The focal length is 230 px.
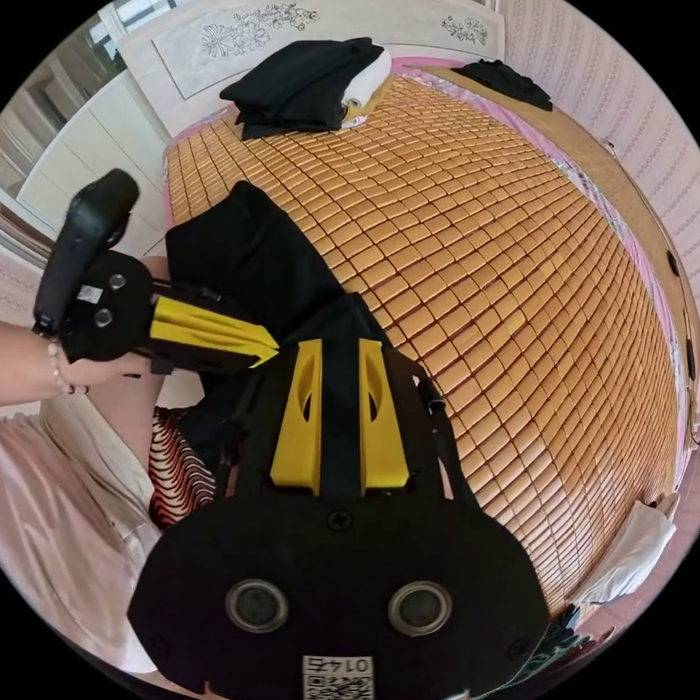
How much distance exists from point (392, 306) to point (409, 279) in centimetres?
4.1

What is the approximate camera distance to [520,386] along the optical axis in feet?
0.762

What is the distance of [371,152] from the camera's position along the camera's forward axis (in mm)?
311

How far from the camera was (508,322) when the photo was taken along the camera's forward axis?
9.81 inches

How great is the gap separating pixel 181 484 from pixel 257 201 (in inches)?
16.34

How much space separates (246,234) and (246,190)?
78 millimetres

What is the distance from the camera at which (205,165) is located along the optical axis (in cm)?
34.2

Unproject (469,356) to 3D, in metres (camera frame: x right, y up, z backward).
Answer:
(0.137, -0.008, -0.241)

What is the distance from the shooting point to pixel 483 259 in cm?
26.4

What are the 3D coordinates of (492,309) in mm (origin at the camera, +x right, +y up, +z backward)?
(180, 50, -252)

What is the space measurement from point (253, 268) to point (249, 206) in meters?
0.096

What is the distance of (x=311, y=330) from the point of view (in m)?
0.237

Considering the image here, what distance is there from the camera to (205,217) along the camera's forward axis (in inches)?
10.19

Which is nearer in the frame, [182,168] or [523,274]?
[523,274]

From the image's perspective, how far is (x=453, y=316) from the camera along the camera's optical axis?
249mm

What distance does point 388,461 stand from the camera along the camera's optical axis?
0.209 feet

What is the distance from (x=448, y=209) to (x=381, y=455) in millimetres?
353

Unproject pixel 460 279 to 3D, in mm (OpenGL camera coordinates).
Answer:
(140, 88, -260)

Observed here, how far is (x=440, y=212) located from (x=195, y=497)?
21.88 inches

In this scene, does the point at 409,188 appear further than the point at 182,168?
No
